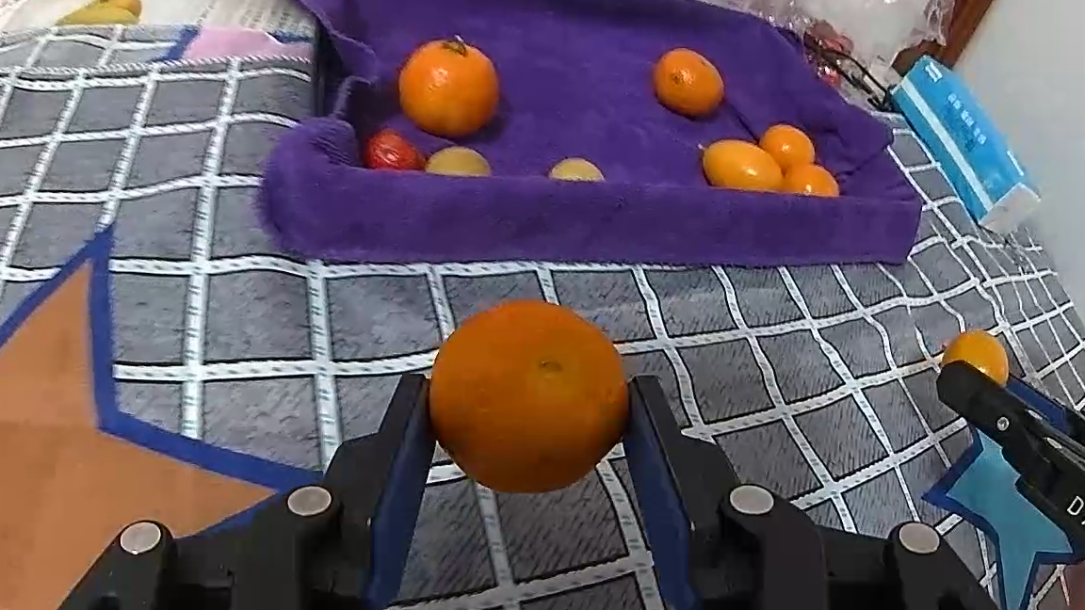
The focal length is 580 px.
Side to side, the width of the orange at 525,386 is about 0.038 m.
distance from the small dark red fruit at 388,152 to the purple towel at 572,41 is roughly 0.185 m
